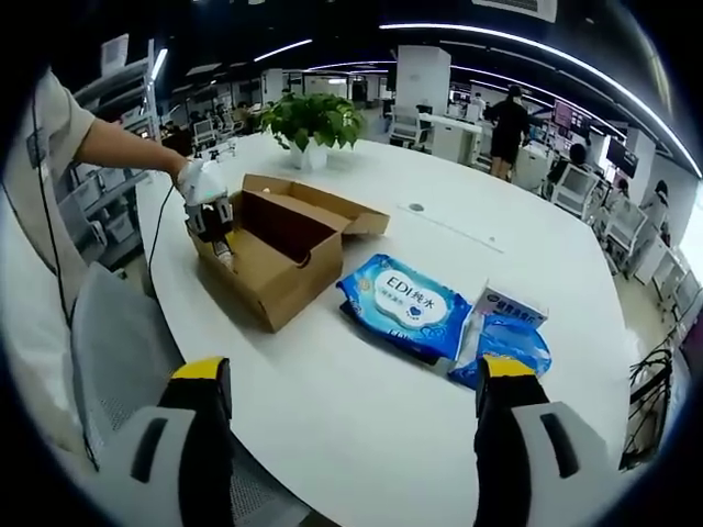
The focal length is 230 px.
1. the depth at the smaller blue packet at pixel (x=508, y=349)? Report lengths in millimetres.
Approximately 216 mm.
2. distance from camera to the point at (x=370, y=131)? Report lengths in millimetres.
Approximately 4412 mm.
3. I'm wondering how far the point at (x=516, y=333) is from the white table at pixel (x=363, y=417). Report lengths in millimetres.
Approximately 215 mm.
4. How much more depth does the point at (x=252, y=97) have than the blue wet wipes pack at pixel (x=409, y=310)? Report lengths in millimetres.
Approximately 4482 mm.
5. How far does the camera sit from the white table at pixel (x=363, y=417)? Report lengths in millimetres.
Approximately 219 mm.
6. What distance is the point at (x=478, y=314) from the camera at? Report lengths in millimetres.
Approximately 279 mm.
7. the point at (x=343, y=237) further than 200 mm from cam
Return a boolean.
True
